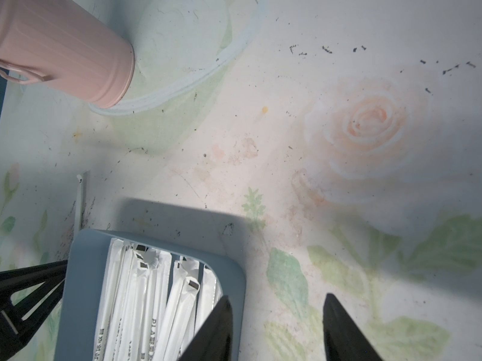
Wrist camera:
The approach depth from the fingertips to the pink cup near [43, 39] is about 0.166 m.
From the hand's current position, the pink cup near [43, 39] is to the left.
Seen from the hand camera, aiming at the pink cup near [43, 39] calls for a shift up.
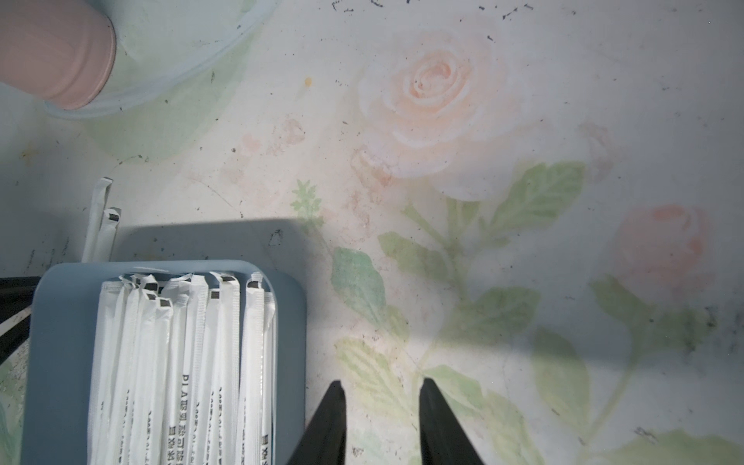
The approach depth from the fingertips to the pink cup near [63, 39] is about 0.189 m.
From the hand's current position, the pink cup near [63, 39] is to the left.
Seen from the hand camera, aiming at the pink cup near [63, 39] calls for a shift up.
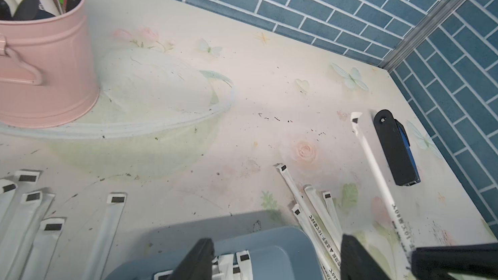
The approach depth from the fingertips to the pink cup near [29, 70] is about 0.104 m.
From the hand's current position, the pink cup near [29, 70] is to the left.
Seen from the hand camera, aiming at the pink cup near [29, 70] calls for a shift up.
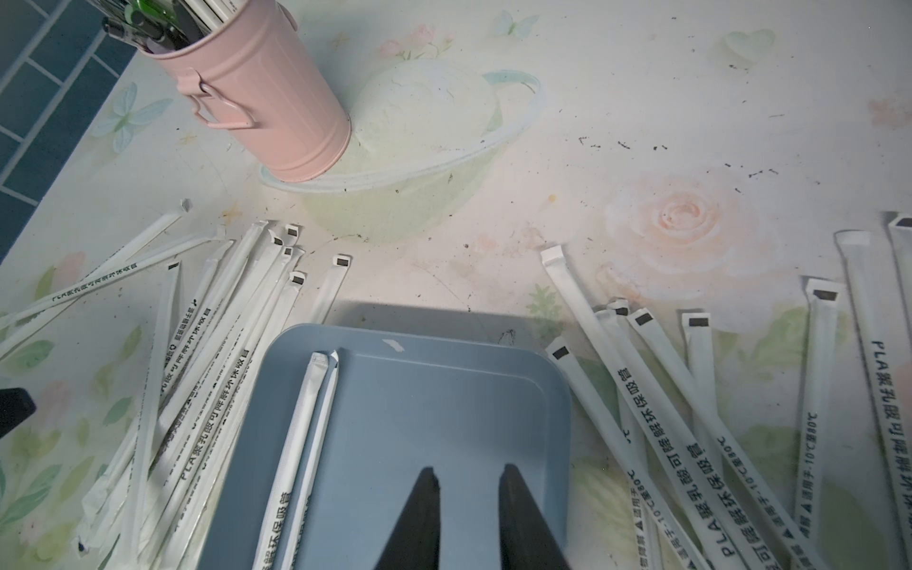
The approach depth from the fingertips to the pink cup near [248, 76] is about 0.198 m.
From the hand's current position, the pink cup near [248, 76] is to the left.
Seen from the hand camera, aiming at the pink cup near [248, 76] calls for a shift up.
